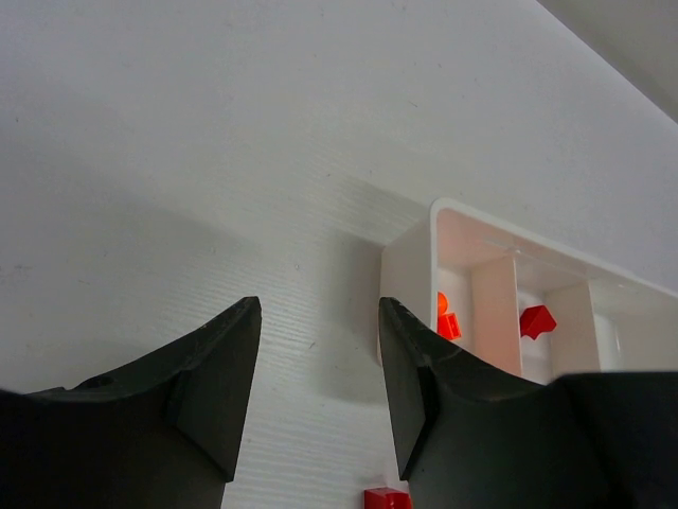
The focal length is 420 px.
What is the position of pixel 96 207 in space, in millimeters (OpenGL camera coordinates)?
(-118, 26, -198)

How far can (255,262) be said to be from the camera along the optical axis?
0.230 meters

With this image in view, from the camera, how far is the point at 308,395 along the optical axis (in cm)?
22.4

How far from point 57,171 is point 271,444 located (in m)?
0.168

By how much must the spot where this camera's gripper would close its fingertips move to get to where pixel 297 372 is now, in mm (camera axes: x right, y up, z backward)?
(-18, -45, -75)

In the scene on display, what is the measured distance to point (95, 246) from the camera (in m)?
0.193

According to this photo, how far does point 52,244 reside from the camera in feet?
0.605

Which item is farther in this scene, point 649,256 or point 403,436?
point 649,256

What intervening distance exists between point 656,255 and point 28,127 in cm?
58.7

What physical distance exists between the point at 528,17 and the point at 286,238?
0.436 m

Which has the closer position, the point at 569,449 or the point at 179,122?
the point at 569,449

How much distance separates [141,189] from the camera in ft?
0.689

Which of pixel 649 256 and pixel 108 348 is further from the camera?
pixel 649 256

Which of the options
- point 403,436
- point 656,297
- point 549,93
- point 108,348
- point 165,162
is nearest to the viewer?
point 403,436

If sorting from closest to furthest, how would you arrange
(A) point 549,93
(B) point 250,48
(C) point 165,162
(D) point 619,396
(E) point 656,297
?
1. (D) point 619,396
2. (C) point 165,162
3. (B) point 250,48
4. (E) point 656,297
5. (A) point 549,93

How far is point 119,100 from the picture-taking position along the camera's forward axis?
0.217 meters

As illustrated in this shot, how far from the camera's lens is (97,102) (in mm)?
211

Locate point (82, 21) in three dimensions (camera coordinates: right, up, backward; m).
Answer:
(-0.138, 0.127, -0.218)

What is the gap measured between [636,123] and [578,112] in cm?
14.3

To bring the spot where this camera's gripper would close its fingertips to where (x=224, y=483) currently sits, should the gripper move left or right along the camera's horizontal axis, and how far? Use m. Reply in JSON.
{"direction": "left", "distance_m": 0.024}

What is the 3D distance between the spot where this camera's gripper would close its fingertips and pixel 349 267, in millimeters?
111

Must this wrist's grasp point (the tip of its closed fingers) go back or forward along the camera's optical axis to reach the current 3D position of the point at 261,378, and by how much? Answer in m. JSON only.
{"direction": "forward", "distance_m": 0.065}

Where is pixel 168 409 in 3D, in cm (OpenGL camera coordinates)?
(-2.9, -2.5, -6.9)

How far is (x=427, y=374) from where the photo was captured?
0.080m

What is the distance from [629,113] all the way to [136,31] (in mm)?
597

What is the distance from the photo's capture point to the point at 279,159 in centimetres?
25.6

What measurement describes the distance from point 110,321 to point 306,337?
0.098 meters
